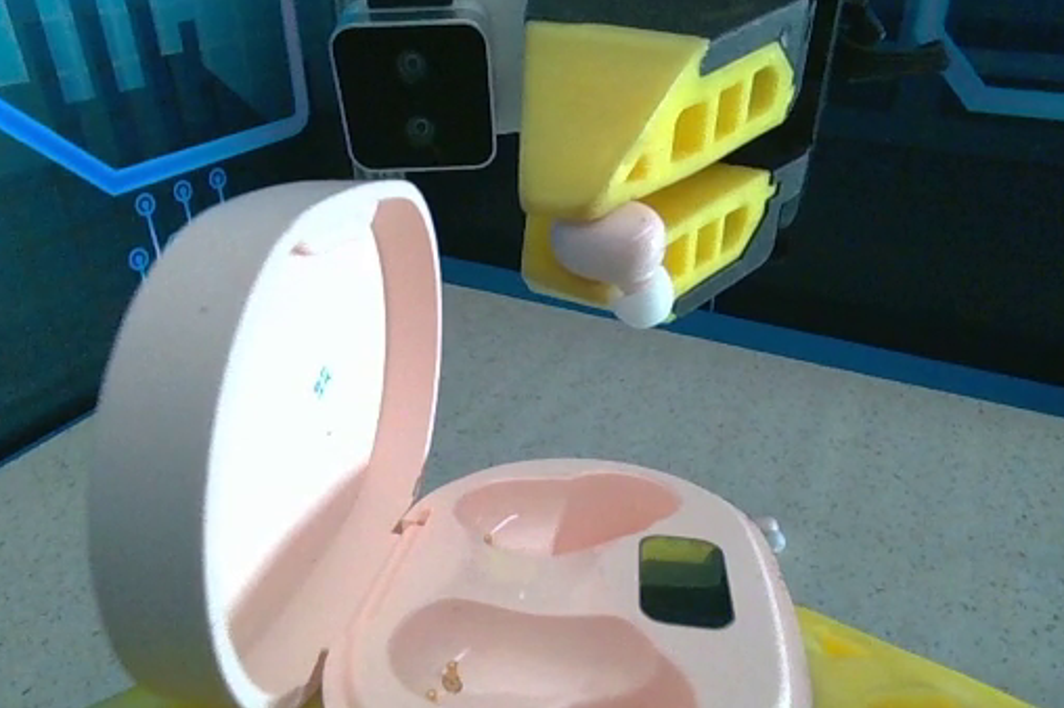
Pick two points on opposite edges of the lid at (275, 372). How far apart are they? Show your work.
Actual span ≈ 4.2 cm
Endpoints: (196, 700), (322, 183)
Span in pixels = sqrt((322 - 196)^2 + (700 - 183)^2) = 532 px
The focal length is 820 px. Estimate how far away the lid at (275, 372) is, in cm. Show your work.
Depth = focal length * actual span / span in pixels = 820 * 4.2 / 532 = 6.5 cm
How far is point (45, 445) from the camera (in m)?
0.571
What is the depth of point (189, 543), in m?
0.054
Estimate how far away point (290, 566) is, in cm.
7.9
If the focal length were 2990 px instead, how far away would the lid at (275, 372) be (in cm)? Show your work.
Depth = focal length * actual span / span in pixels = 2990 * 4.2 / 532 = 23.6 cm
